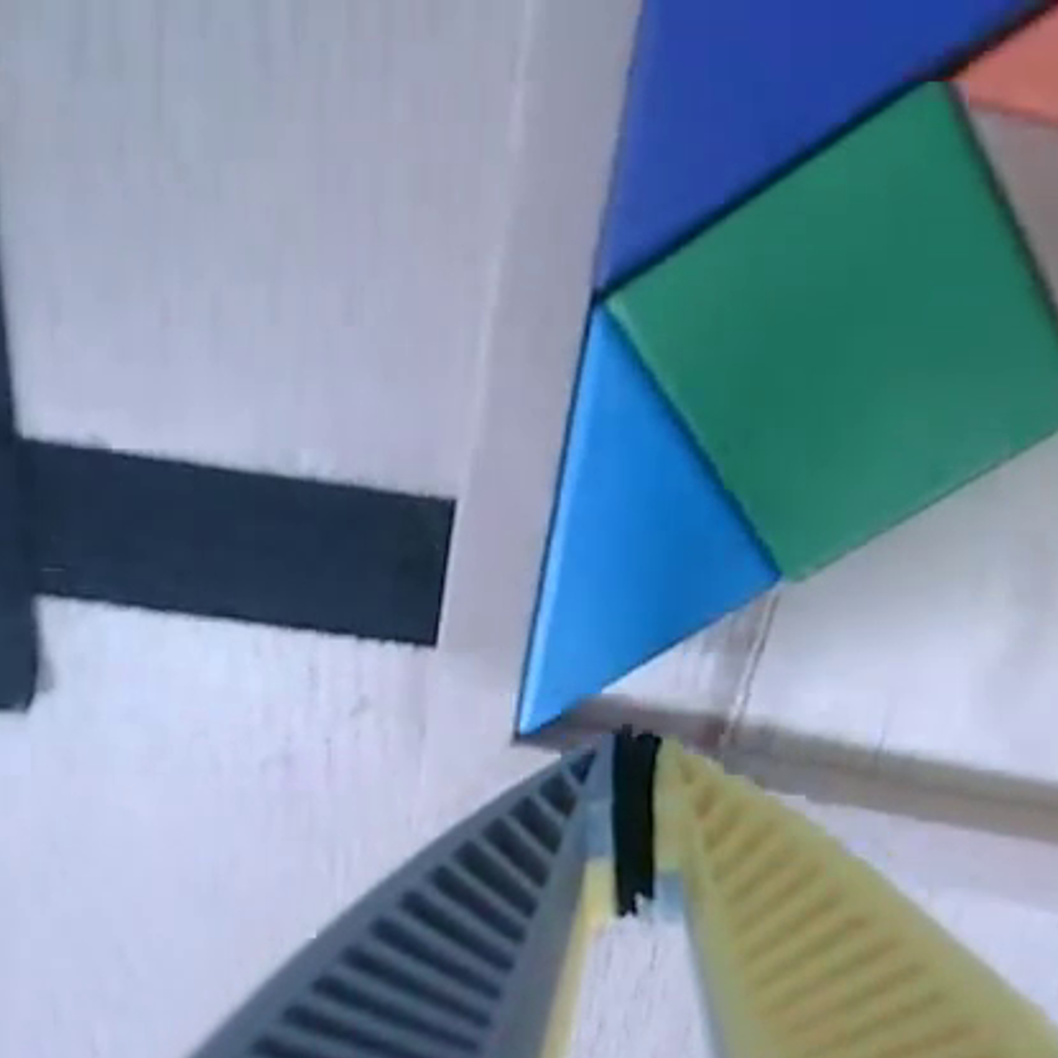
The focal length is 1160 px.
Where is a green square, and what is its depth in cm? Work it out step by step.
Location: (857, 345)
Edges: (702, 445), (1021, 239)
Apparent size = sqrt((1021 - 702)^2 + (445 - 239)^2) = 380 px
Physical size ≈ 3.5 cm
Distance = focal length * physical size / apparent size = 1160 * 3.5 / 380 = 10.7 cm
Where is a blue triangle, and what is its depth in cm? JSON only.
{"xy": [653, 549], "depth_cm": 12.2}
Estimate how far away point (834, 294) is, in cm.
10.9
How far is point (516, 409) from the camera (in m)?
0.12
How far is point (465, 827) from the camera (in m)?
0.11
